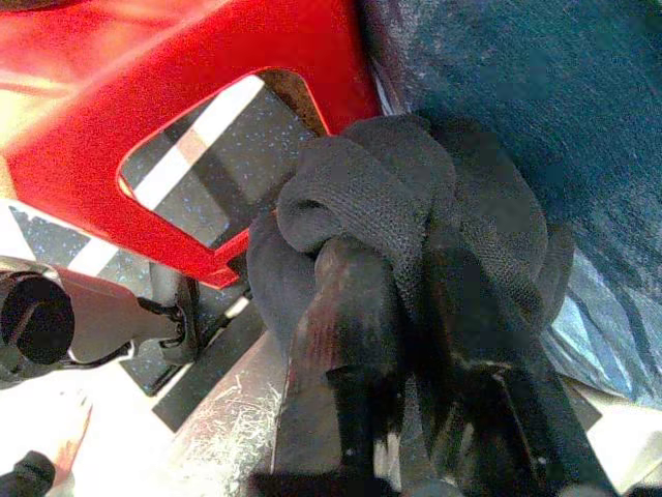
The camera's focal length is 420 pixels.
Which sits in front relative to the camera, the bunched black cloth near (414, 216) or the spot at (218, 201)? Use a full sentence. Of the bunched black cloth near (414, 216) and the spot at (218, 201), the one in front from the camera's view is the bunched black cloth near (414, 216).
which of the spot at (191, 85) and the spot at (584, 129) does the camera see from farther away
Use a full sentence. For the spot at (191, 85) versus the spot at (584, 129), the deeper object is the spot at (191, 85).
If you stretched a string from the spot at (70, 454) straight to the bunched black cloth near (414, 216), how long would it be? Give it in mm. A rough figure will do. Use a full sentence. distance from the spot at (70, 454) to the bunched black cloth near (414, 216) is roughly 838 millimeters
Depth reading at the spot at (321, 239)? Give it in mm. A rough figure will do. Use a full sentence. The estimated depth of the spot at (321, 239) from the camera is 91 millimeters.
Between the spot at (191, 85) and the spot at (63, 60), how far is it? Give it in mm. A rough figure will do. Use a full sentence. The straight-line distance between the spot at (63, 60) and the spot at (191, 85) is 71 millimeters.
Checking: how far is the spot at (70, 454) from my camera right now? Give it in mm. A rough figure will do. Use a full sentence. The z-distance from the camera to the spot at (70, 454) is 691 millimeters.
